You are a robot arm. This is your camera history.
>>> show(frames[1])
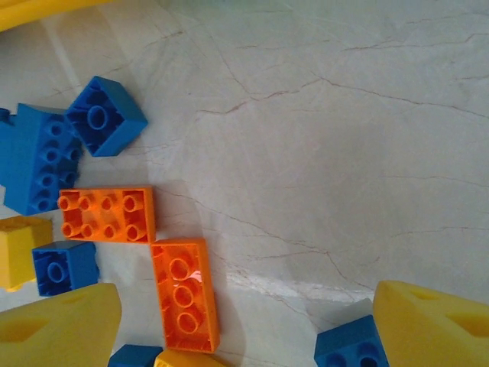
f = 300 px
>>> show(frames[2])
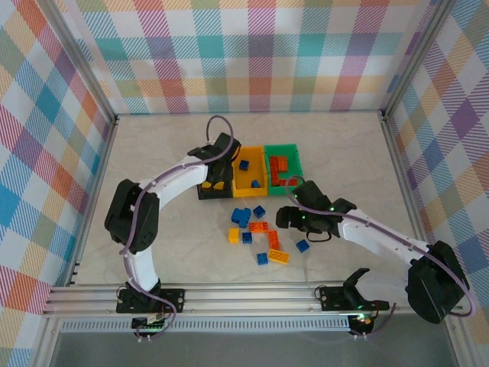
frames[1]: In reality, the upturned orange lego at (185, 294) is 34 mm wide.
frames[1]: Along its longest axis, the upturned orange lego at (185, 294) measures 65 mm.
